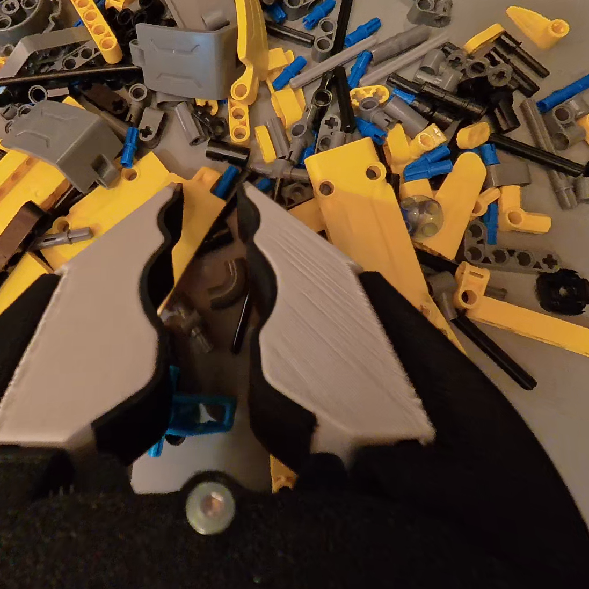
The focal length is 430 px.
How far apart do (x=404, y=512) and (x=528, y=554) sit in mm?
15

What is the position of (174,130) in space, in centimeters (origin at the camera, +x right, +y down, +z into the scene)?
(-4.9, -6.6, 16.0)

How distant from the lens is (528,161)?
0.175m

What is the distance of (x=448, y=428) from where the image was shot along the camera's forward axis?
7.4 centimetres

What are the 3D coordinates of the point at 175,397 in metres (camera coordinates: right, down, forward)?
(-0.039, 0.032, 0.139)

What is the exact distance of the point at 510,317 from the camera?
16.4 cm

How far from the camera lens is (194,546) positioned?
53 mm

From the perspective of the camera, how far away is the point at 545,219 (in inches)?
6.62

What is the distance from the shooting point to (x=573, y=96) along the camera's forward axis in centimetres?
17.2

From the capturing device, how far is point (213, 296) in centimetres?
15.4

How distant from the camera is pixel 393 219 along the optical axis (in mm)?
148

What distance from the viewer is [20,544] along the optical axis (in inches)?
1.89

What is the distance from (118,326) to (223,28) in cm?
11.2

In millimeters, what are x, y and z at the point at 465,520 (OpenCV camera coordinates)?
(20, 27, 64)
